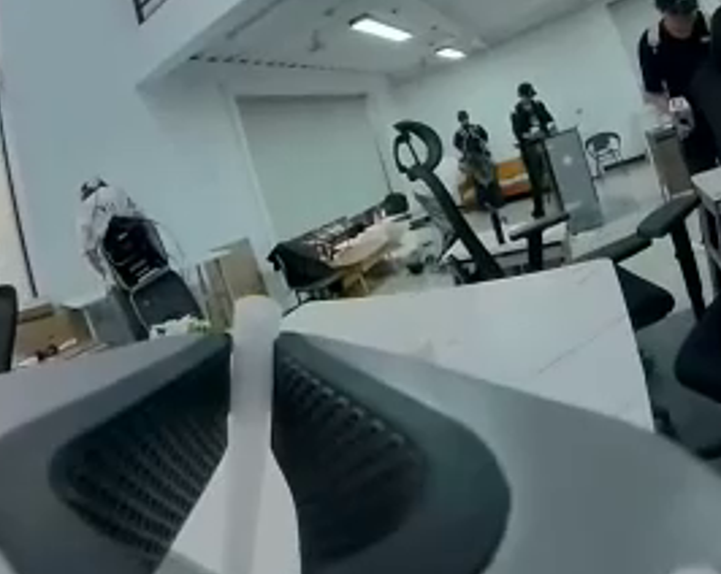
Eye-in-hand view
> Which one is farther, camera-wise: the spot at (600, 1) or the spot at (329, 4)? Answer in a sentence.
The spot at (600, 1) is further away.
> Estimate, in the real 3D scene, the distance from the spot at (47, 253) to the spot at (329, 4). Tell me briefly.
roughly 3.13 m
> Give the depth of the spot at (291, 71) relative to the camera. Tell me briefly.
4.58 m, roughly.
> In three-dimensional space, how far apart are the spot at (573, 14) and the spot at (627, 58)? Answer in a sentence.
I get 0.91 m.
